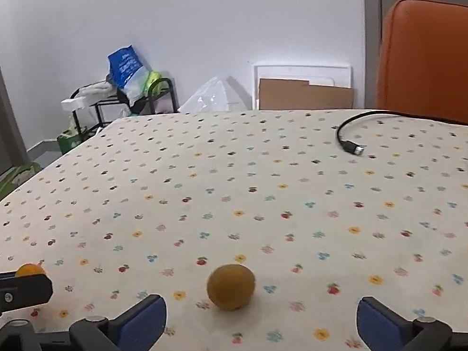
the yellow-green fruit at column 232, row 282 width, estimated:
1 in
